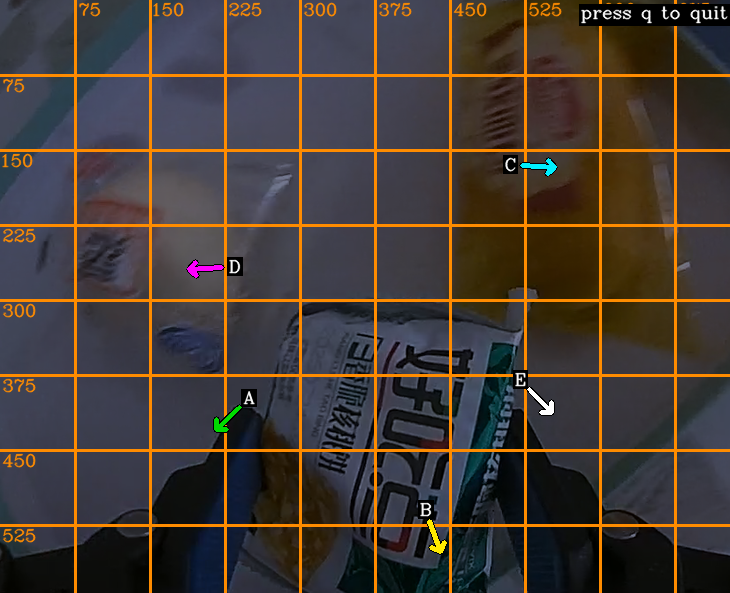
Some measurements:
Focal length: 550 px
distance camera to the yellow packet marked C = 109 mm
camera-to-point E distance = 143 mm
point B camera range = 90 mm
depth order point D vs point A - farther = point A
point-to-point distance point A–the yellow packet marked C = 132 mm
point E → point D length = 105 mm
